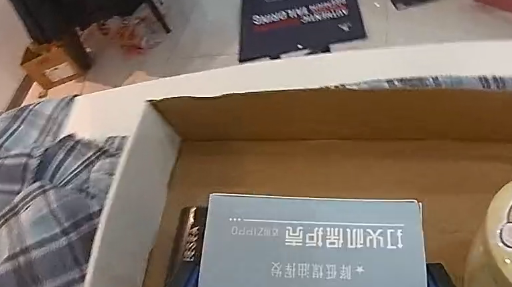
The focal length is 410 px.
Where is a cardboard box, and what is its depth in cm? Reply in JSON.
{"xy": [120, 226], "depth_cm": 17.7}
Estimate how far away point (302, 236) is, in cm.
11.2
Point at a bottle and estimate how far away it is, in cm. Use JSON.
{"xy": [187, 246], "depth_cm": 17.1}
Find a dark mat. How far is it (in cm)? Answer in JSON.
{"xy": [301, 15], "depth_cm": 139.7}
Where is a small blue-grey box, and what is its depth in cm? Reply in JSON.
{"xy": [313, 276], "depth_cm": 10.6}
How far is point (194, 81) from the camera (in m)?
0.277
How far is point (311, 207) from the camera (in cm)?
11.6
